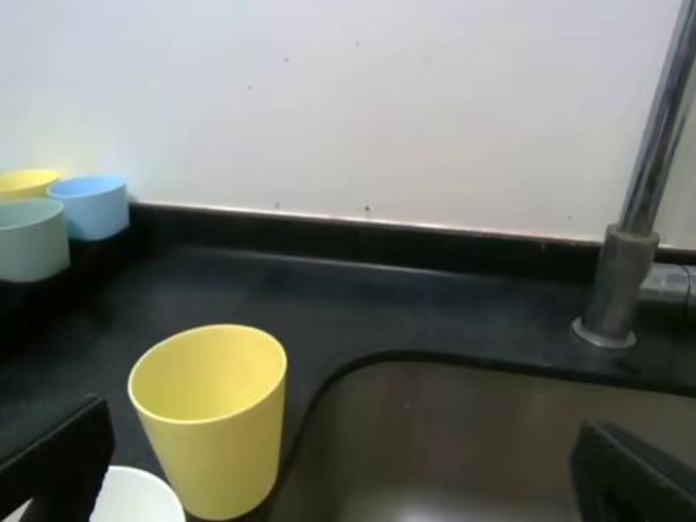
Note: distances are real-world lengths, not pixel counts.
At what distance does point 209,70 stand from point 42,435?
47.7 centimetres

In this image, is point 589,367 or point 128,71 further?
point 128,71

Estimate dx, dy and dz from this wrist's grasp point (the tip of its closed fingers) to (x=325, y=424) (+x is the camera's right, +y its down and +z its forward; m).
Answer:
(-0.014, 0.076, 0.225)

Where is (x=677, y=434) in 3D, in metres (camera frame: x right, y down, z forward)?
(0.223, 0.117, 0.320)

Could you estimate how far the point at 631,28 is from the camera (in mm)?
408

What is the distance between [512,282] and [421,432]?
227mm

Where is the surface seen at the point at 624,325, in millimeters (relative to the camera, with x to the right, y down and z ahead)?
(225, 53, 387)

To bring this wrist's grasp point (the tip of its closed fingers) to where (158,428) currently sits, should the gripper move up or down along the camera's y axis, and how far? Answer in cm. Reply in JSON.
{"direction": "down", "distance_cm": 4.1}

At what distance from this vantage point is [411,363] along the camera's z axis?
1.241 ft

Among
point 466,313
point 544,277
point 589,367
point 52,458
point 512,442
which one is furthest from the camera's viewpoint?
point 544,277

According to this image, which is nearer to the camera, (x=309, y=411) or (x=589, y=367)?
(x=309, y=411)

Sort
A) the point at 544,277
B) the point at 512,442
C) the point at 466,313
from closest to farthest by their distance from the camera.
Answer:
the point at 512,442 < the point at 466,313 < the point at 544,277

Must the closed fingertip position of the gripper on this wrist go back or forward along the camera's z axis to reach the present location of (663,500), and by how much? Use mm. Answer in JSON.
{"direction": "back", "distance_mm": 25}

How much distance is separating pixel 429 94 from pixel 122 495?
406 mm

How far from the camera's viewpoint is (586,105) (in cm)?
43.8

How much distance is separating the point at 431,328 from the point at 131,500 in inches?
10.13

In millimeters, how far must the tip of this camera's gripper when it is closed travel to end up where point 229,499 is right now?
179

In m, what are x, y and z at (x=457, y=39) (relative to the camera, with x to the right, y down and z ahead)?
(0.100, -0.202, 0.436)

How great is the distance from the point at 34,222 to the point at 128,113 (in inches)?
7.30

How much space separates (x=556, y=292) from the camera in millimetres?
469

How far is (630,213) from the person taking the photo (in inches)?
14.28

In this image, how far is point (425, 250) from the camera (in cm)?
50.1

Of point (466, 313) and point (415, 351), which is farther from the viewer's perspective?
point (466, 313)

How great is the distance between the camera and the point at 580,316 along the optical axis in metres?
0.427

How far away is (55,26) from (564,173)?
54.9 cm

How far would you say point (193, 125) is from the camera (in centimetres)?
51.7

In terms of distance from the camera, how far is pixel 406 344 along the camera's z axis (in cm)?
38.9
